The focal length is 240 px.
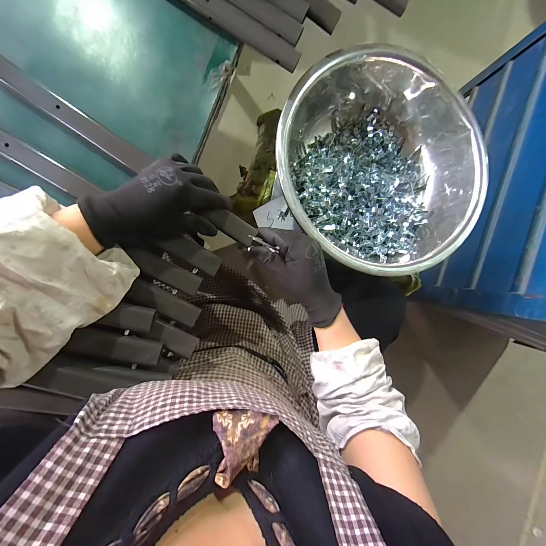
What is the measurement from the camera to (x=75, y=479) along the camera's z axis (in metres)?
0.151

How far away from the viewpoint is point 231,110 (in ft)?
3.410

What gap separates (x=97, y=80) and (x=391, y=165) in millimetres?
513

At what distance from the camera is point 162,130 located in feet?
1.083

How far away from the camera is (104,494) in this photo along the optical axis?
0.504ft

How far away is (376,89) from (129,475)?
66.3 cm

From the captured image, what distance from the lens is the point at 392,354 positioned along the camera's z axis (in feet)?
4.424

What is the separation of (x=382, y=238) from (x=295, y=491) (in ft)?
1.360

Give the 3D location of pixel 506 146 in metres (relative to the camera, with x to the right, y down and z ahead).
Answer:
(0.757, -0.411, 0.792)

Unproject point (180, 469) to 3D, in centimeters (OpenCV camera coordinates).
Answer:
(-6.9, 14.6, 18.2)

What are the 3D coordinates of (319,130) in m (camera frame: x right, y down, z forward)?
(0.097, -0.296, 0.509)

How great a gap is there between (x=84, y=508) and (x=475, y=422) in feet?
6.272

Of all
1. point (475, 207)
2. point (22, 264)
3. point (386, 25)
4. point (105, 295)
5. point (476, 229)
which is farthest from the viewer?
point (386, 25)

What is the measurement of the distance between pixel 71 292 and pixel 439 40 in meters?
1.696

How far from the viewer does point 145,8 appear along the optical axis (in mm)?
330

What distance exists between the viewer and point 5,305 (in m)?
0.206

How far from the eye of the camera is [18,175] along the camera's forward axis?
292 millimetres

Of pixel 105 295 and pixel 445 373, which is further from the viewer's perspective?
pixel 445 373

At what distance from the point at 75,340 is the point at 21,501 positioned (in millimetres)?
157

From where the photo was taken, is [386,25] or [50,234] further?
[386,25]

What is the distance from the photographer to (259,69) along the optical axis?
108.5 centimetres

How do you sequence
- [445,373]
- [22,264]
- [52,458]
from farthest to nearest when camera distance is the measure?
[445,373], [22,264], [52,458]

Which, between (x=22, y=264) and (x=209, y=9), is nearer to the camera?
(x=22, y=264)
